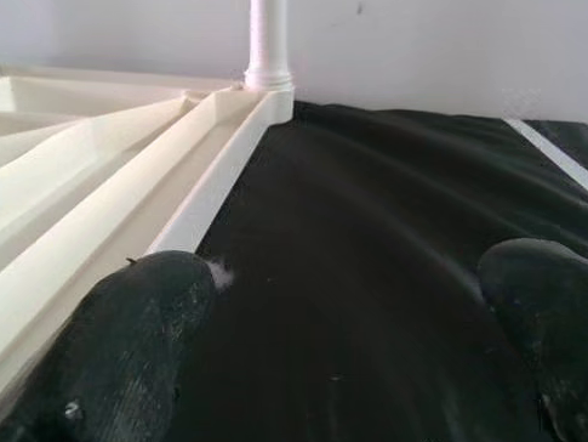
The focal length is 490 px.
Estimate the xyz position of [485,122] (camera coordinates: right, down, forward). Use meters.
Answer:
(0.192, -0.099, 0.484)

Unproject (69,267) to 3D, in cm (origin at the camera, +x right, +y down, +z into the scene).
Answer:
(-9.9, 2.1, 21.9)

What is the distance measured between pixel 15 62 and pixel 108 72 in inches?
3.68

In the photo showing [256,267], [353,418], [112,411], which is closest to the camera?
[112,411]

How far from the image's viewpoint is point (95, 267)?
0.23m

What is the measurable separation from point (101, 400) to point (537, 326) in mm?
65

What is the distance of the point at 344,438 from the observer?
170 mm

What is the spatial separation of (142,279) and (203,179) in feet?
0.70

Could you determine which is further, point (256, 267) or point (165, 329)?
point (256, 267)

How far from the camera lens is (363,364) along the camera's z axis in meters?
0.20

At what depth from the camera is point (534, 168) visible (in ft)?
1.29

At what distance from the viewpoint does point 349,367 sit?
0.20 meters

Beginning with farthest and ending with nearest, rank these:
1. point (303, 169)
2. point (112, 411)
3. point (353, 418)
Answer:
point (303, 169) → point (353, 418) → point (112, 411)

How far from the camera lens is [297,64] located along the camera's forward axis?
478 mm

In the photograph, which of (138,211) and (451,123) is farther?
(451,123)

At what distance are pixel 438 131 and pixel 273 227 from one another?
224 millimetres

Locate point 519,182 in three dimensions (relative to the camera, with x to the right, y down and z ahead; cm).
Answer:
(17.2, -2.9, 36.8)

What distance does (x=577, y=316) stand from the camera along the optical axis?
0.07m

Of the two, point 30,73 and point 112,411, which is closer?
point 112,411

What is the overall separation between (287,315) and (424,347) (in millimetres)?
63

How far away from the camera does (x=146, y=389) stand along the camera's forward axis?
6.8 centimetres

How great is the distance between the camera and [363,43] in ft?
1.54

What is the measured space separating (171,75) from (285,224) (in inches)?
10.21
